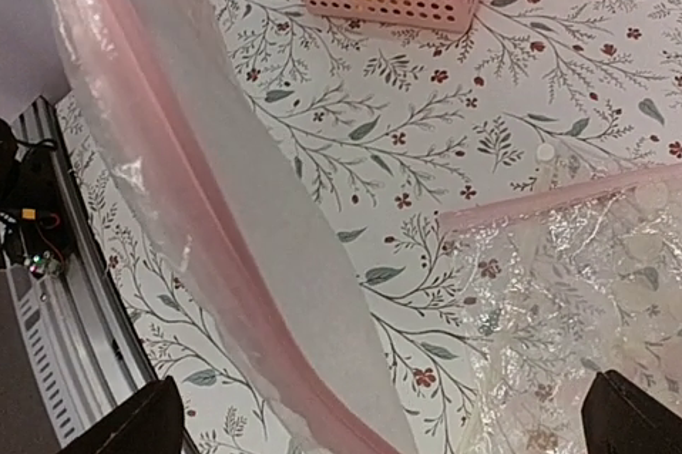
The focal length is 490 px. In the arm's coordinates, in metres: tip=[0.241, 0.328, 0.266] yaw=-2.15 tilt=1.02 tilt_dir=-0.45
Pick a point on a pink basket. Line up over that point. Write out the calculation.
Pink basket: at (442, 3)
Going straight down, the gripper lands at: (459, 425)
Offset right in the picture ~ 0.025 m (measured in the arm's xy plane; from this camera angle, the point appears left of the landing spot)
Offset up in the picture ~ 0.370 m
Picture right, in the arm's axes = (cos(yaw), sin(yaw)) = (cos(-2.15), sin(-2.15)) = (-0.547, -0.837)
Picture up, in the arm's axes = (-sin(yaw), cos(yaw)) = (0.837, -0.547)
Move = offset right * picture right + offset up * picture up = 0.025 * (-0.547, -0.837) + 0.370 * (0.837, -0.547) = (0.296, -0.223) m
New position = tip + move = (0.241, 0.328) + (0.296, -0.223) = (0.537, 0.105) m
Length of the move = sqrt(0.296**2 + (-0.223)**2) = 0.371 m
Lined up to begin with (within 0.02 m)? 0.371 >= 0.02, so no
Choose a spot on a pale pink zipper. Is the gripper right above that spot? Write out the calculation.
Pale pink zipper: at (568, 195)
Going straight down, the gripper lands at: (459, 425)
Offset right in the picture ~ 0.104 m
Offset up in the picture ~ 0.167 m
Picture right, in the arm's axes = (cos(yaw), sin(yaw)) = (cos(-2.15), sin(-2.15)) = (-0.547, -0.837)
Picture up, in the arm's axes = (-sin(yaw), cos(yaw)) = (0.837, -0.547)
Move = offset right * picture right + offset up * picture up = 0.104 * (-0.547, -0.837) + 0.167 * (0.837, -0.547) = (0.083, -0.178) m
New position = tip + move = (0.241, 0.328) + (0.083, -0.178) = (0.324, 0.150) m
Length of the move = sqrt(0.083**2 + (-0.178)**2) = 0.196 m
Lined up (within 0.02 m)? 0.196 >= 0.02, so no
